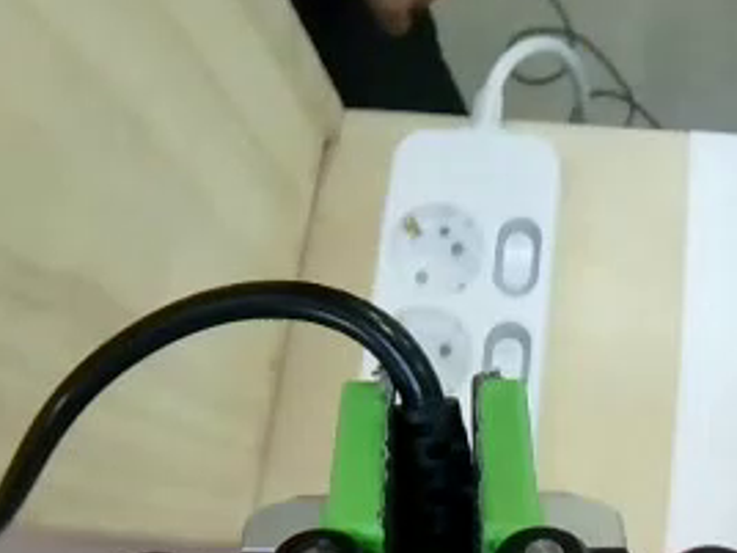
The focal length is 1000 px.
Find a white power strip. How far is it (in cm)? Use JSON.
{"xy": [471, 213], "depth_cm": 39.2}
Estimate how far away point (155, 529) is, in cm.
30.1
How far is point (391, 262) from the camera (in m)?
0.391
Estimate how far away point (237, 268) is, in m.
0.362
